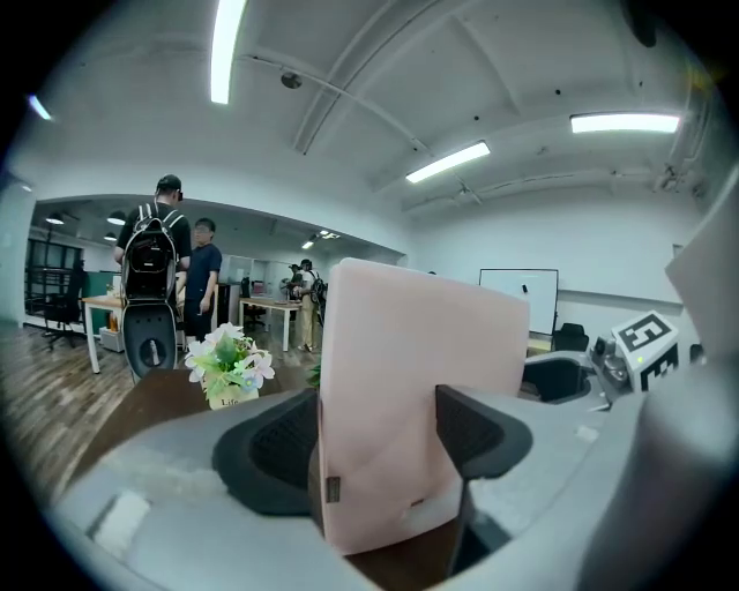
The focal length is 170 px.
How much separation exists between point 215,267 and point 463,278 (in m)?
3.408

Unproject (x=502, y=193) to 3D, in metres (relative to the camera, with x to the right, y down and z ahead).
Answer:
(2.131, -1.818, 2.247)

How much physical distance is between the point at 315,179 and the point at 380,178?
4.171ft

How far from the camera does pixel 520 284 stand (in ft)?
6.812

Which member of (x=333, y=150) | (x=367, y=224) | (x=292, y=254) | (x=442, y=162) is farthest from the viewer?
(x=292, y=254)

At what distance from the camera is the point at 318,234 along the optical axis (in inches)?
200.20

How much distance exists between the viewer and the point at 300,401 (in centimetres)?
6.9

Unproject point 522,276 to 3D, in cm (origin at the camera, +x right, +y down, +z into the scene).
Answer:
(211.3, -36.6, 205.4)

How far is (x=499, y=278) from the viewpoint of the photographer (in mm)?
2330

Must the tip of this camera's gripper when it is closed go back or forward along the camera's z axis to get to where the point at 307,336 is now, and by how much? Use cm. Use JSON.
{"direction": "forward", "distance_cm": 263.1}

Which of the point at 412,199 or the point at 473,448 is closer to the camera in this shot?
the point at 473,448

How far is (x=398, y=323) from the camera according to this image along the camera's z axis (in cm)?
9.2

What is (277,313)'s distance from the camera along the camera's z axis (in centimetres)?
385.4

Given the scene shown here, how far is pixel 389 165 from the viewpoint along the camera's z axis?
8.599 ft

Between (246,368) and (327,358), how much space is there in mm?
343

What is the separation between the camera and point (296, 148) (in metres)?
2.188

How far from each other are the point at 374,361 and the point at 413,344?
2.4cm

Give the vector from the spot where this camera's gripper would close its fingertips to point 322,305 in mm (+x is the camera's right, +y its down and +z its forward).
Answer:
(-871, 6, 2685)

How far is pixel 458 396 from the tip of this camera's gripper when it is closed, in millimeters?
50

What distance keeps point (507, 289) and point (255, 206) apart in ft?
12.856

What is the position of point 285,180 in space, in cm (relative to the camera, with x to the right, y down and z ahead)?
(-141.7, -192.5, 225.6)

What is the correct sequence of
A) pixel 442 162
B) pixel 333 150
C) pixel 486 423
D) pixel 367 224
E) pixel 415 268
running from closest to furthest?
1. pixel 486 423
2. pixel 442 162
3. pixel 333 150
4. pixel 367 224
5. pixel 415 268

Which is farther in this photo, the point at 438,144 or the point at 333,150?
the point at 333,150

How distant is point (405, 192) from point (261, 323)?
4332 millimetres

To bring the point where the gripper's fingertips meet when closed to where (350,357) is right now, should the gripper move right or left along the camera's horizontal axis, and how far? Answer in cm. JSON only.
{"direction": "left", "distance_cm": 2.0}

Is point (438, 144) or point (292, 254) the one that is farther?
point (292, 254)

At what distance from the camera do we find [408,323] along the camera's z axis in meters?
0.093
